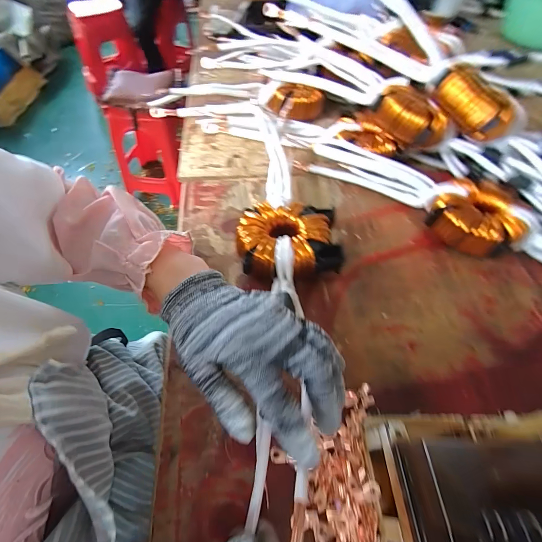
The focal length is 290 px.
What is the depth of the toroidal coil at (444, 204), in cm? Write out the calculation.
Edge pixels: (313, 152), (529, 238)
Actual span ≈ 35.4 cm
Span in the image = √((529 − 313)² + (238 − 152)²) = 232 px
Depth = focal length × actual span ÷ span in the image = 290 × 35.4 ÷ 232 = 44.2 cm
